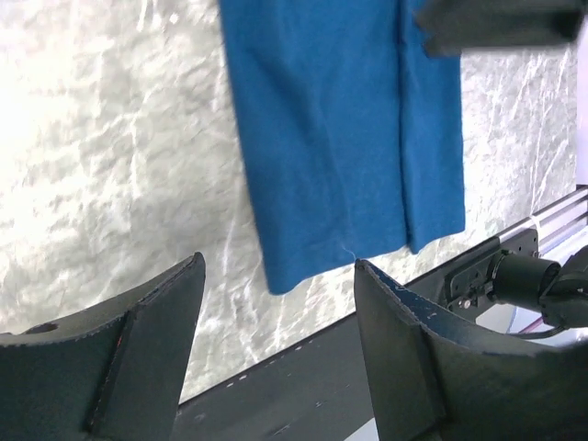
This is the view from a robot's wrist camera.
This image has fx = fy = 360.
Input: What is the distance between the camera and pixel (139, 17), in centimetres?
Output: Depth: 21.5 cm.
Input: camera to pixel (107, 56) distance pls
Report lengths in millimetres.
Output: Its depth is about 208 mm.
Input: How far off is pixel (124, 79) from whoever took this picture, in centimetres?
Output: Maybe 21.5 cm.
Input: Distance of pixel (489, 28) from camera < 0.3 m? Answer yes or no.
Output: yes
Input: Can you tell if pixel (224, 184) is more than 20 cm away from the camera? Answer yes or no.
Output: yes
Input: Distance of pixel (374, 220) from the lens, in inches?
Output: The camera is 13.1 in from pixel (374, 220).
